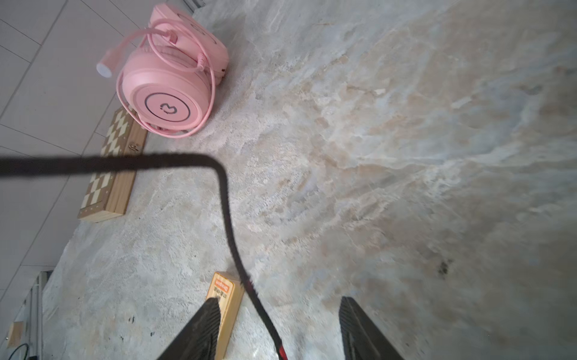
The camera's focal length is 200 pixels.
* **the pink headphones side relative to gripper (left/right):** left
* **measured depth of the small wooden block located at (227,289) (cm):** 17.0
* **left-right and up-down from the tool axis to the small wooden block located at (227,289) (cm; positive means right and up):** -4.1, -5.6
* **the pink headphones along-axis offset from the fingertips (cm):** 19.8
